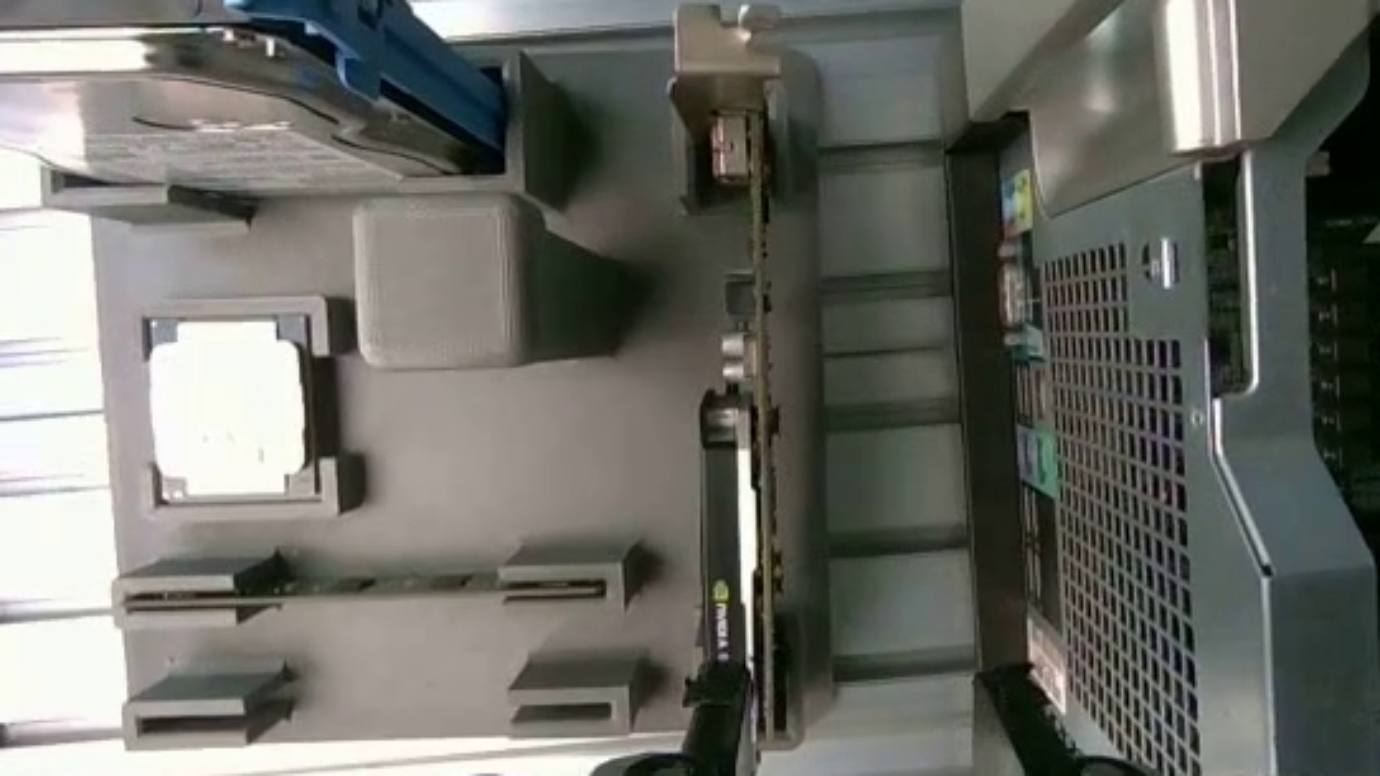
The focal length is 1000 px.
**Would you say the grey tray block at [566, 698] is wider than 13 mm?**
yep

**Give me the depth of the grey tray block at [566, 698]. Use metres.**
0.287

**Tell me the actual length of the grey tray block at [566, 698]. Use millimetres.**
37

